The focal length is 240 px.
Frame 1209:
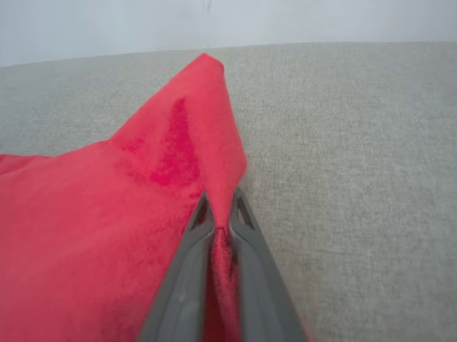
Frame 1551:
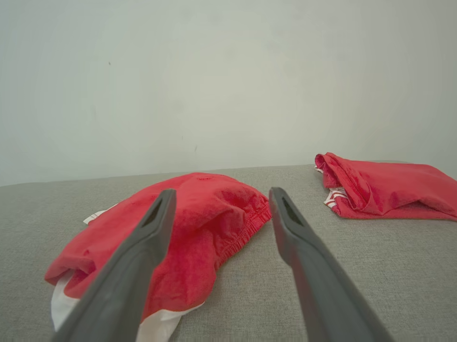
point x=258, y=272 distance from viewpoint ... 9.3 inches
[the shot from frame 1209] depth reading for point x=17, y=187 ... 5.7 inches
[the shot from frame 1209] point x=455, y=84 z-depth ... 7.3 inches
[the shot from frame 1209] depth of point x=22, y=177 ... 5.9 inches
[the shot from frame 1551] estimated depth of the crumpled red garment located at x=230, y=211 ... 8.8 inches
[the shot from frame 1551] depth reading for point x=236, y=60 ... 23.2 inches
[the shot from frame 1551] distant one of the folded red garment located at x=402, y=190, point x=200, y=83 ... point x=200, y=83
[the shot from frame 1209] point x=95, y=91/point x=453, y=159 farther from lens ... point x=95, y=91
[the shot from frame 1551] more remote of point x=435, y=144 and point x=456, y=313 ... point x=435, y=144
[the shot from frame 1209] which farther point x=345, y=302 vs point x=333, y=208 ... point x=333, y=208
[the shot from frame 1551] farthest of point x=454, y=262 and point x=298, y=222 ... point x=454, y=262
